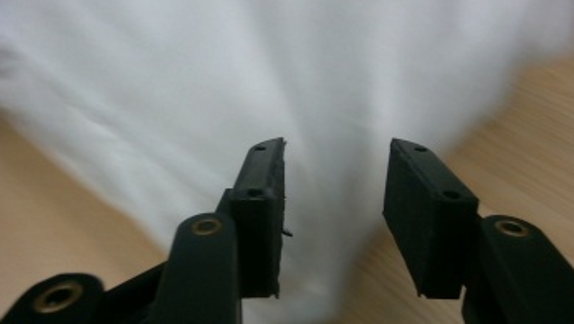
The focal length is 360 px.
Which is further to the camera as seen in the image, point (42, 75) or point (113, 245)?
point (42, 75)

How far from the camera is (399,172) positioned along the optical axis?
3.71 inches

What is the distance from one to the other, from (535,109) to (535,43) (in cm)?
6.3

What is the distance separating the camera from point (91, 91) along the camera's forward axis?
0.219m

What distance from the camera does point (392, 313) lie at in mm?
150

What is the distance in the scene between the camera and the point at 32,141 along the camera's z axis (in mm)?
203

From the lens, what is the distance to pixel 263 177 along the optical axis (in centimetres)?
8.4

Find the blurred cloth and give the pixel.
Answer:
(265, 55)

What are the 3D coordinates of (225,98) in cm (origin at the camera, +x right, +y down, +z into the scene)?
(-3.6, -3.8, 21.3)

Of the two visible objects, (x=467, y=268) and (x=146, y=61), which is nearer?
(x=467, y=268)

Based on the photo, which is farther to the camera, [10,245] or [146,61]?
[146,61]

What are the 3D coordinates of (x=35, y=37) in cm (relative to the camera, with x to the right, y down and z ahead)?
(-16.5, -8.2, 23.9)

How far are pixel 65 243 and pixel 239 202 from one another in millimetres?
138

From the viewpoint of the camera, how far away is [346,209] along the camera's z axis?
176 millimetres

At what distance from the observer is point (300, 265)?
162 mm

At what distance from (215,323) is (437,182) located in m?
0.055

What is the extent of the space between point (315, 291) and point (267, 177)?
0.297ft

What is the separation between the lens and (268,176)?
85mm
